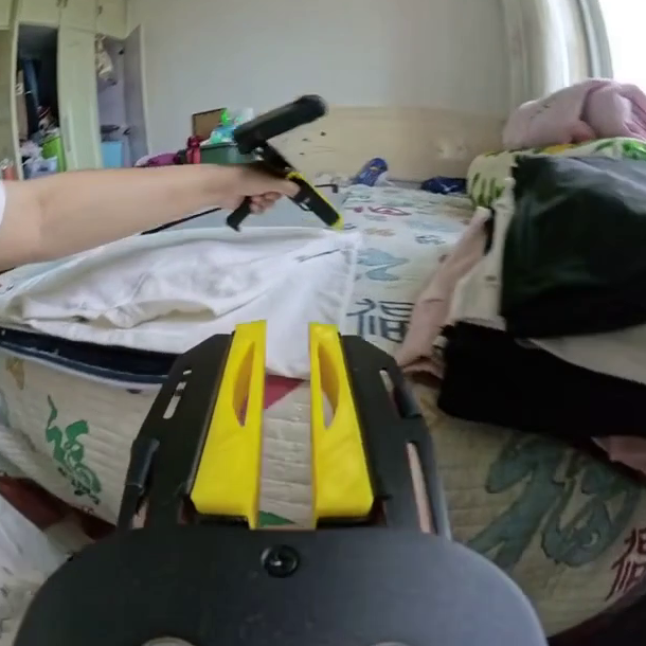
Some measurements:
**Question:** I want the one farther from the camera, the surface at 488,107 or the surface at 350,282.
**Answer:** the surface at 488,107

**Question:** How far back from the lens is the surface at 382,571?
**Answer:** 0.04 metres

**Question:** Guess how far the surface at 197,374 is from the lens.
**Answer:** 0.09 metres

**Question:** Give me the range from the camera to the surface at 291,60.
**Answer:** 2.11 metres

